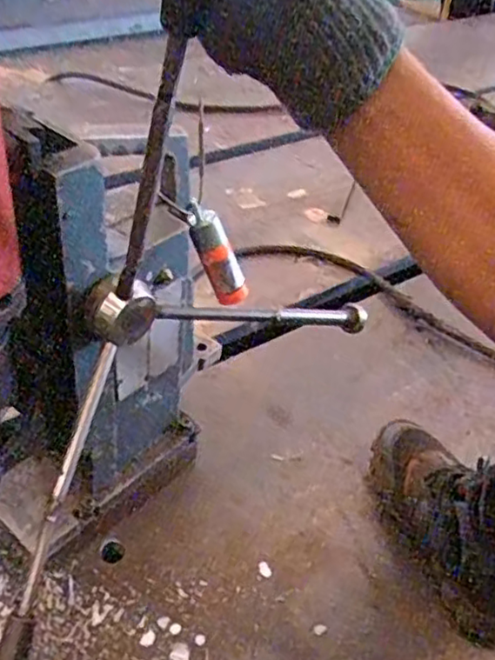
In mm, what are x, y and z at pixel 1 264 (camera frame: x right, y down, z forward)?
(-158, -42, 409)

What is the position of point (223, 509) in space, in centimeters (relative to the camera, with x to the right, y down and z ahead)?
(-2.9, 20.9, 75.6)

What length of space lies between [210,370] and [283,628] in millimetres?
347

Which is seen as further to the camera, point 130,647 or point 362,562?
point 362,562

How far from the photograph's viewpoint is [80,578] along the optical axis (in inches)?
26.43

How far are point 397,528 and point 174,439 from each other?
269 mm

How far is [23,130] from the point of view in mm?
407

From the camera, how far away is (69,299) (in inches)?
19.17

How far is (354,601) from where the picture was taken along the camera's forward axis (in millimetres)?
694

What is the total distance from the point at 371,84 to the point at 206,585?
55.9 cm

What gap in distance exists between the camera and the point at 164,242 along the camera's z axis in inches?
22.22

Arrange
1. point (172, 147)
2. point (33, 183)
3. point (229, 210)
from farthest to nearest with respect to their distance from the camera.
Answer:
1. point (229, 210)
2. point (172, 147)
3. point (33, 183)

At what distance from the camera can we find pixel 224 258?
0.643 metres

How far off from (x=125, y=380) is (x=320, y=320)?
0.200 metres

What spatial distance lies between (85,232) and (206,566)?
412mm

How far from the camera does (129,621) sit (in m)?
0.648

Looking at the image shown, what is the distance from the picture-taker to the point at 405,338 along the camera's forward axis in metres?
1.012

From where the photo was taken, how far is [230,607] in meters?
0.677

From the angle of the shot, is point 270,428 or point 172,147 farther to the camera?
point 270,428

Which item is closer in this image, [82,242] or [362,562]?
[82,242]

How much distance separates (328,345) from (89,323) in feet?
1.765

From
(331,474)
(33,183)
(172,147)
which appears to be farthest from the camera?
(331,474)

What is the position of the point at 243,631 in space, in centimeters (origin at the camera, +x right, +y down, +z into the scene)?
(-0.5, 30.7, 66.1)
